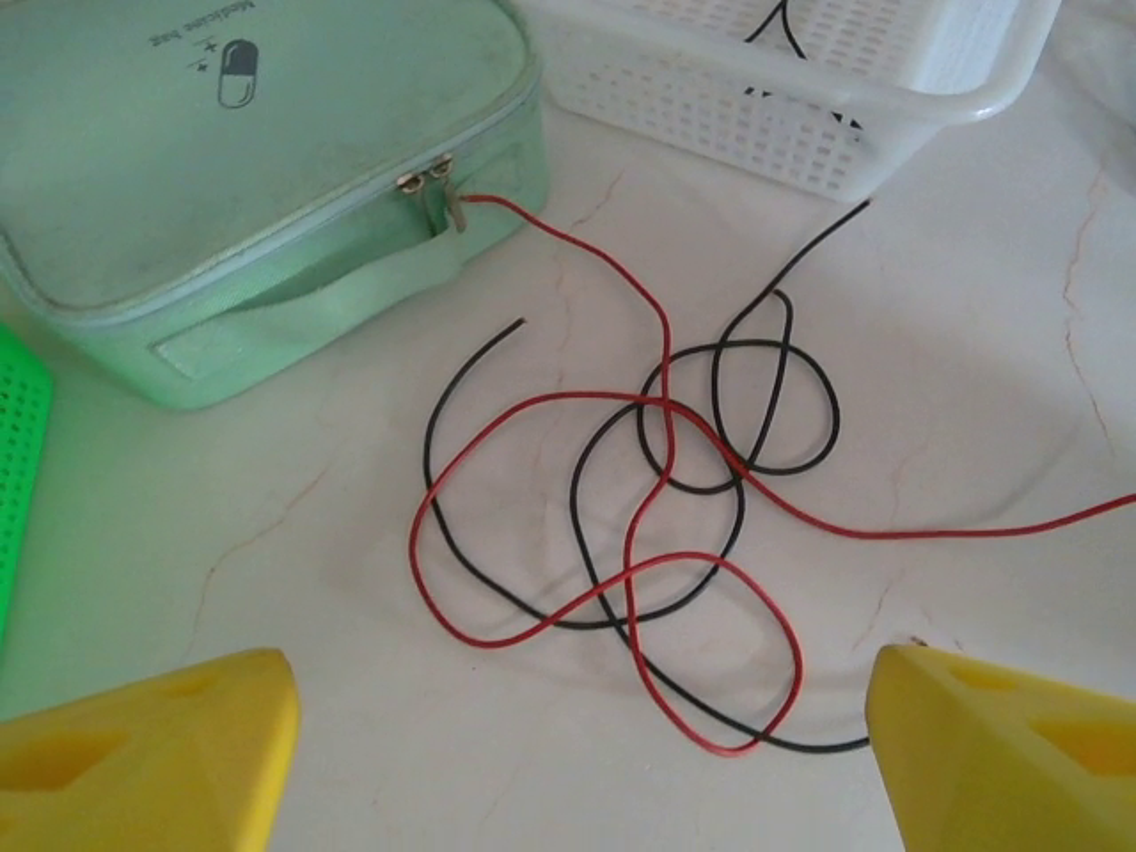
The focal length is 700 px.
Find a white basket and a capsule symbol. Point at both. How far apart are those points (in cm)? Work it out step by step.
White basket: pixel (771, 107), depth ≈ 32.6 cm
Capsule symbol: pixel (238, 54), depth ≈ 33.0 cm
Gap in the image plane ≈ 25.4 cm
Depth gap = 33.0 - 32.6 = 0.4 cm
Total distance = √(gap in the image plane² + depth gap²) = √(25.4² + 0.4²) = 25.4 cm
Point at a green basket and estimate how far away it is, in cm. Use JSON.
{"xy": [25, 380], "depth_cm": 32.8}
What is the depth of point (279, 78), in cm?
32.4
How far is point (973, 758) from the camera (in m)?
0.070
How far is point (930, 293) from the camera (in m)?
0.359
